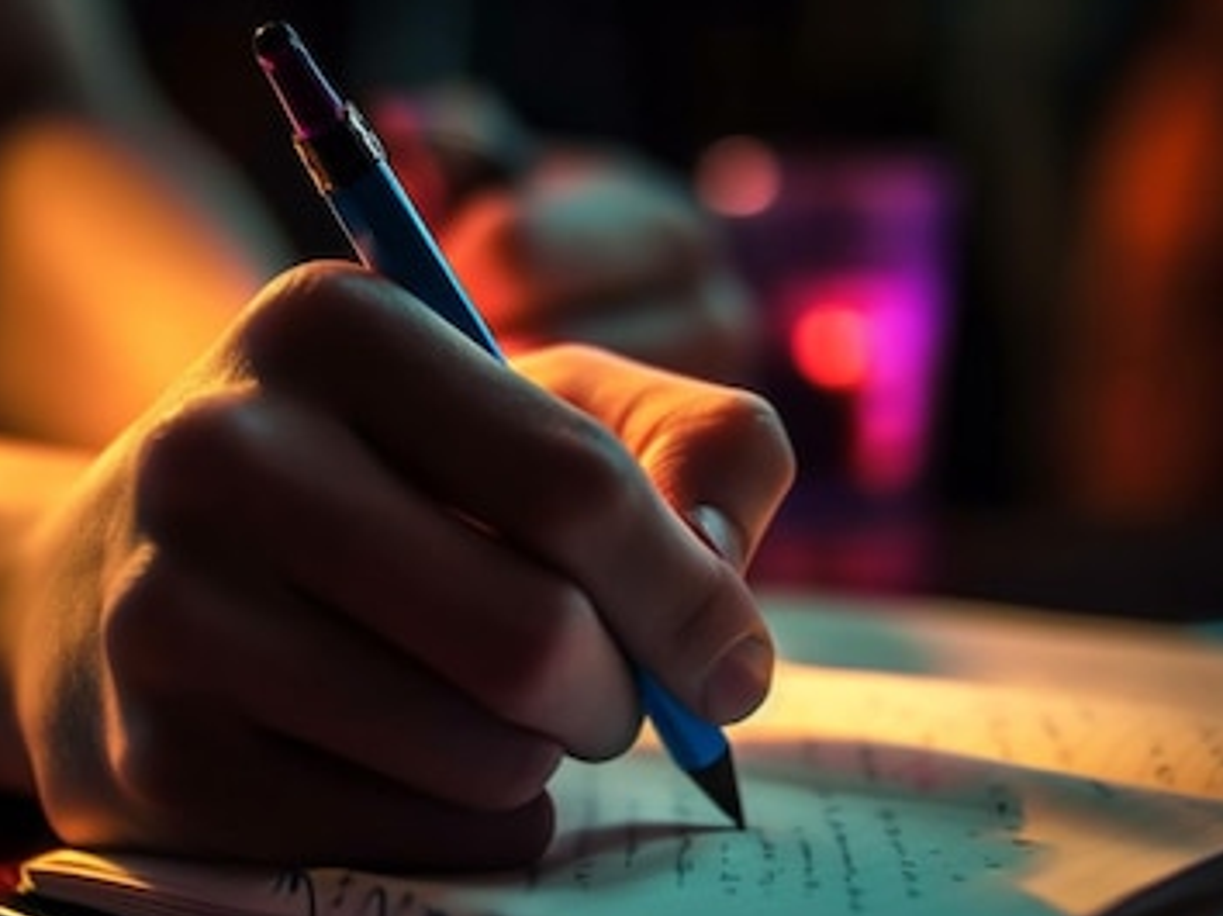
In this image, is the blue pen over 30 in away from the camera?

nope

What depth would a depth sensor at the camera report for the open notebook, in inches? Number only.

14.7

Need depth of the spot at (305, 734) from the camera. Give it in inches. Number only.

14.7

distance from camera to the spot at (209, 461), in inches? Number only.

14.6

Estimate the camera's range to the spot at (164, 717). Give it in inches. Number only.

14.9

